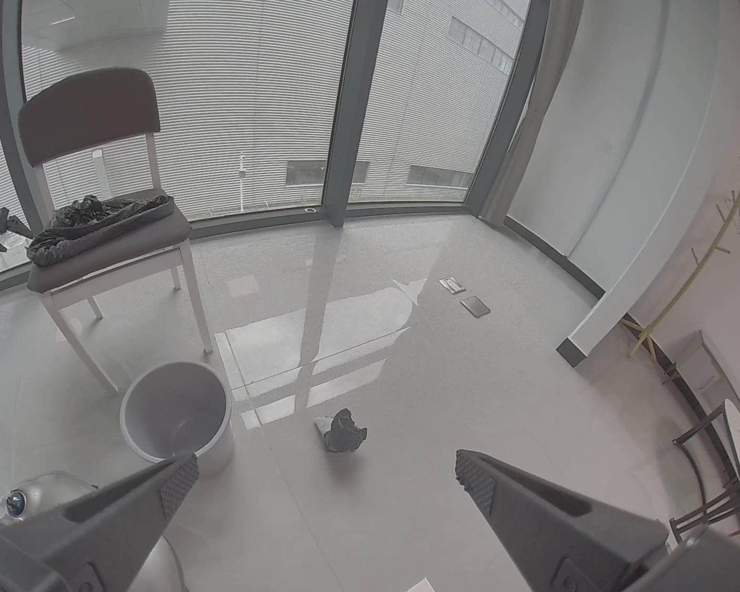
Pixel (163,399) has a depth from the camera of 0.492 meters.
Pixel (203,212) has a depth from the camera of 1.211 meters.
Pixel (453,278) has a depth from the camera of 1.500 meters.
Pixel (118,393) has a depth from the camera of 0.560 meters.
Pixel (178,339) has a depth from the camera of 0.769 meters.
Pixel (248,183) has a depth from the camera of 1.281 meters.
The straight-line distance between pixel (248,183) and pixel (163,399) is 1.157 meters.
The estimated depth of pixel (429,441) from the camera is 0.752 meters.
